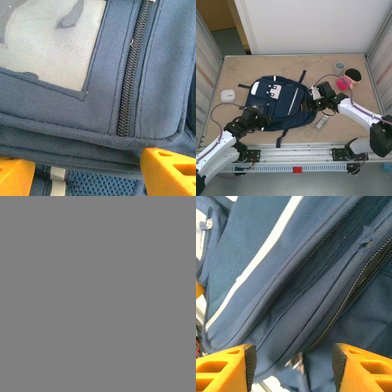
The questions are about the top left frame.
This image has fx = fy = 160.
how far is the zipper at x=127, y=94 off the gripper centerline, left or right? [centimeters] right by 2.3 cm
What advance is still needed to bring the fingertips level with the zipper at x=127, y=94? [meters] roughly 0.013 m
